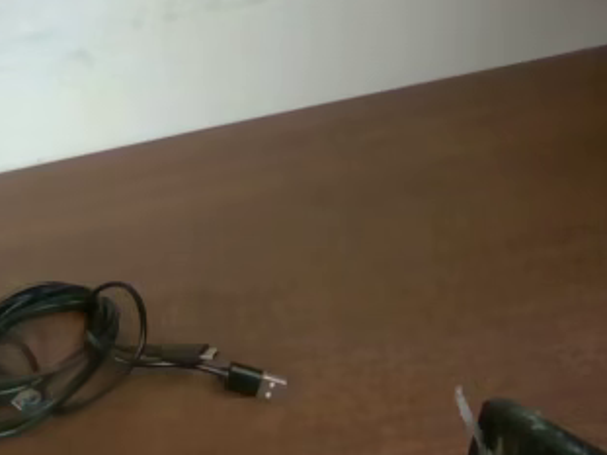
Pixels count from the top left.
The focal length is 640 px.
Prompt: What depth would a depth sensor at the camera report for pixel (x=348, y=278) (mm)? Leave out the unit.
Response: 406

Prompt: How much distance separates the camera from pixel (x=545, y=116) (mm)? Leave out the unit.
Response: 563

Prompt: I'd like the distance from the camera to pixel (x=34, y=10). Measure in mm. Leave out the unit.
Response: 534

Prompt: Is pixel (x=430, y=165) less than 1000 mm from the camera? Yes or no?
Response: yes

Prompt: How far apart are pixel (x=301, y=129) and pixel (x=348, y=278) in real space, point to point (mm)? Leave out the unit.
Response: 227

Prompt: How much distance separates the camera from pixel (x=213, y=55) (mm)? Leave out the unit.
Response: 593

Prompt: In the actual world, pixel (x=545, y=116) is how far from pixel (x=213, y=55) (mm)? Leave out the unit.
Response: 289

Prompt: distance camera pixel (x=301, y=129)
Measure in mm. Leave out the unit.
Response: 596

